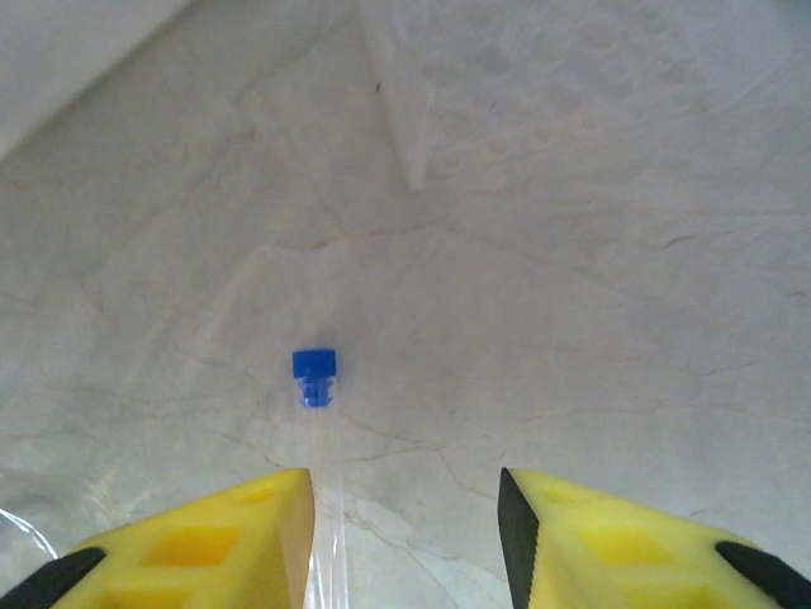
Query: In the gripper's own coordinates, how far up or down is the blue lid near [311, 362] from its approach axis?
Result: You'd move 1.0 in down.
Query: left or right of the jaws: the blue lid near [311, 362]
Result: Left, judging by the image.
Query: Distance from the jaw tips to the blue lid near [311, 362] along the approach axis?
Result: About 3.3 in, forward only.
